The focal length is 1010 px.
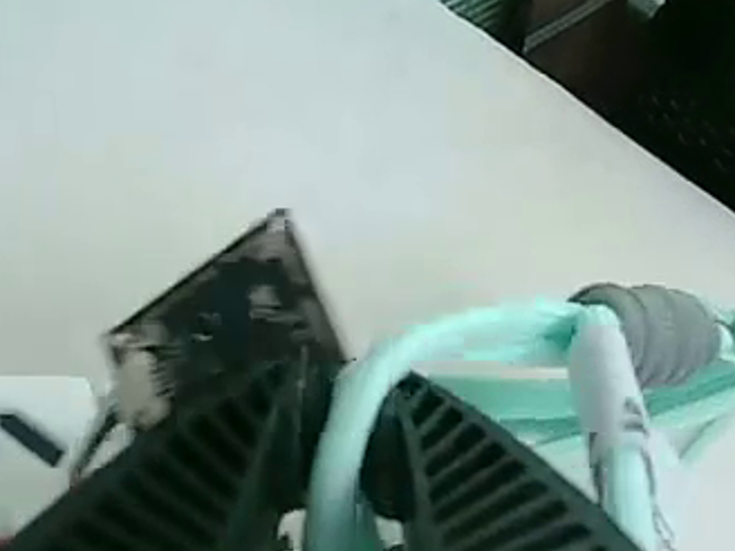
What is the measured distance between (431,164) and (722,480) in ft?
0.727

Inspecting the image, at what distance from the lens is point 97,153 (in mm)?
525

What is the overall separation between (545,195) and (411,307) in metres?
0.117

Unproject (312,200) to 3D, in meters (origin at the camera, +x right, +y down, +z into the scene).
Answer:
(-0.029, -0.040, 0.530)

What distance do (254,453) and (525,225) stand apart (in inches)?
17.51

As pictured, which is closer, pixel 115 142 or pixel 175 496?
pixel 175 496

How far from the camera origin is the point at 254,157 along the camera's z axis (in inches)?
21.32

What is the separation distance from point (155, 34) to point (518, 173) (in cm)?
22.8

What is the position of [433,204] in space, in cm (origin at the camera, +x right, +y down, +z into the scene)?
(3.6, -3.8, 54.3)

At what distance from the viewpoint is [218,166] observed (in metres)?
0.534

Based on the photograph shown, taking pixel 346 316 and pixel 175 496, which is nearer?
pixel 175 496

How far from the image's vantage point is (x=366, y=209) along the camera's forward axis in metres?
0.533

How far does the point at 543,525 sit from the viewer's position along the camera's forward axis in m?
0.100

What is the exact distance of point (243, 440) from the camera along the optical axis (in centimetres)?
11.7

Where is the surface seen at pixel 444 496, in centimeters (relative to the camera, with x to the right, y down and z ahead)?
(0.8, 2.3, 10.8)

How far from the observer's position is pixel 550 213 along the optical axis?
552 mm

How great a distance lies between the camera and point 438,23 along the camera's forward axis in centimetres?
64.0

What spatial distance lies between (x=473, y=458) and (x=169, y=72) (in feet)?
1.624

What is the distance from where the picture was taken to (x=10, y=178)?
0.506 meters

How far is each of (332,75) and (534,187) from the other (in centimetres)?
13.7
